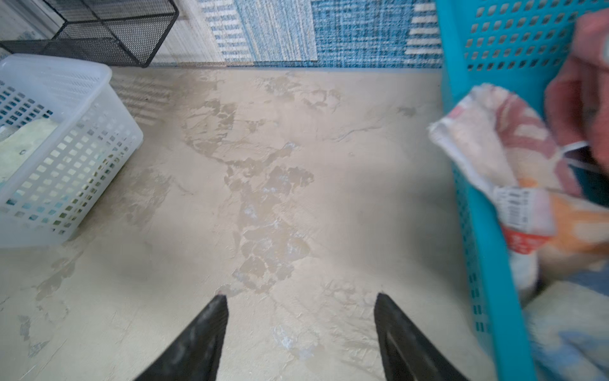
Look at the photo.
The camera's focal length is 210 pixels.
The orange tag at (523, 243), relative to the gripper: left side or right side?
Right.
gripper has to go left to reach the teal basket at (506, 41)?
No.
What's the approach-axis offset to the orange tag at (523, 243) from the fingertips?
About 1.7 cm.
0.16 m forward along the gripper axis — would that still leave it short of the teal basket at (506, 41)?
Yes.
